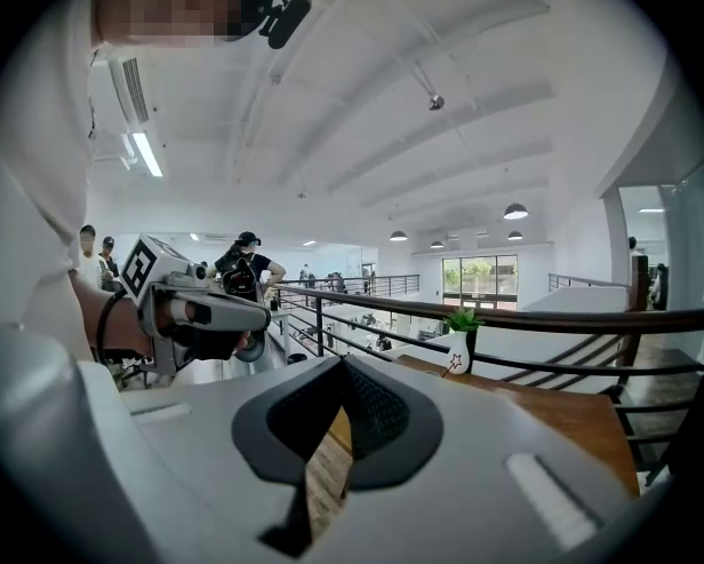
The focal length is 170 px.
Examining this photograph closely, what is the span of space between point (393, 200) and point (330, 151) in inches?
118.32

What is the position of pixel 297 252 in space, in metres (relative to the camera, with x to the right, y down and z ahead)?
(-2.149, -1.173, 6.576)

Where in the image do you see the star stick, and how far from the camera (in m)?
(454, 360), 0.720 m

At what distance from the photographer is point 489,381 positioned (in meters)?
0.61

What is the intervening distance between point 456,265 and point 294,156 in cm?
735.7

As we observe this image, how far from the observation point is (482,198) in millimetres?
4505

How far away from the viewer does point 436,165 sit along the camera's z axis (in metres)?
3.65

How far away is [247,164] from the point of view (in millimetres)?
2855

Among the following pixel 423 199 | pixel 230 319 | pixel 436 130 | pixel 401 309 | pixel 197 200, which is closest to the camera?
pixel 230 319

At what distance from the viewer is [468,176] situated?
377.9 centimetres

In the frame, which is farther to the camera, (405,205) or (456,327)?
(405,205)

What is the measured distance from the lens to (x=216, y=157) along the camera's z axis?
2.52 meters

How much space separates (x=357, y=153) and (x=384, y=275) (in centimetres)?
465.4

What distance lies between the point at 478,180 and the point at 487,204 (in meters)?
1.57

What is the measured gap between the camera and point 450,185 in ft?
14.35

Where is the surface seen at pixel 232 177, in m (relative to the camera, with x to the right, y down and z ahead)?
(-2.941, -2.557, 3.302)

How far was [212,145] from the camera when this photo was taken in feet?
7.13

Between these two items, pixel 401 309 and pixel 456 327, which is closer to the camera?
pixel 456 327
